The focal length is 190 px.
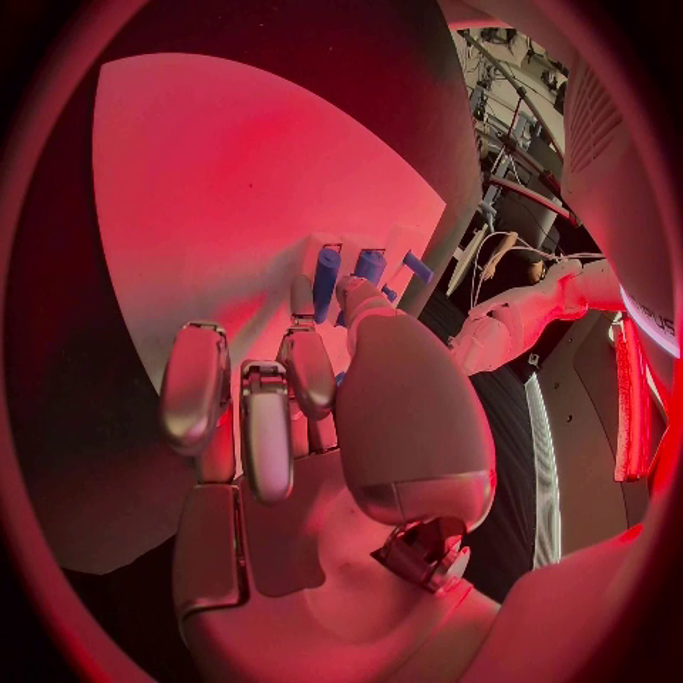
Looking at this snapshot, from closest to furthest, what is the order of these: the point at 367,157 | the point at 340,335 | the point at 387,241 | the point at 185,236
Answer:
the point at 185,236 < the point at 367,157 < the point at 387,241 < the point at 340,335

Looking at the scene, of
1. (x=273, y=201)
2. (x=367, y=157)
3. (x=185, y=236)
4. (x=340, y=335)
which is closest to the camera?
(x=185, y=236)

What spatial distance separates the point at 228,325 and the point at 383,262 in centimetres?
12.2

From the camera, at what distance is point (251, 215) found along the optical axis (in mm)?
83

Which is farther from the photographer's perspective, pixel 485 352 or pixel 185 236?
pixel 485 352

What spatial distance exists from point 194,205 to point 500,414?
2.31m

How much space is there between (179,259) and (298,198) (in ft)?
0.22

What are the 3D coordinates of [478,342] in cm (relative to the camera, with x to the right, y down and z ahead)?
(26.9, 0.3, 30.3)

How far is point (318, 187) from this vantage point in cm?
10.1

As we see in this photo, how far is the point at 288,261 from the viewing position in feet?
0.39

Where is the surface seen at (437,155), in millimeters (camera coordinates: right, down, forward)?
(119, -174, 167)

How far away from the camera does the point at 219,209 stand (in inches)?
2.75

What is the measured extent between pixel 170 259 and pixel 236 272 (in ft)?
0.12

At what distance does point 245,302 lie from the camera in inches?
4.39

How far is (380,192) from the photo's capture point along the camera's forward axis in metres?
0.14

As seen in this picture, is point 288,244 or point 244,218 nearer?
point 244,218

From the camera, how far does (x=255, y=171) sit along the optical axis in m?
0.07

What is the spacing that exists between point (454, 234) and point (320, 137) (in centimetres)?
51.7

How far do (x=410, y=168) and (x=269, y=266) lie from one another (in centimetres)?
15.3

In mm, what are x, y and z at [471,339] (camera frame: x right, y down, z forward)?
(257, -2, 311)

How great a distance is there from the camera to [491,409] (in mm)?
1492

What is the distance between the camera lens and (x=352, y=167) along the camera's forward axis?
0.352 ft
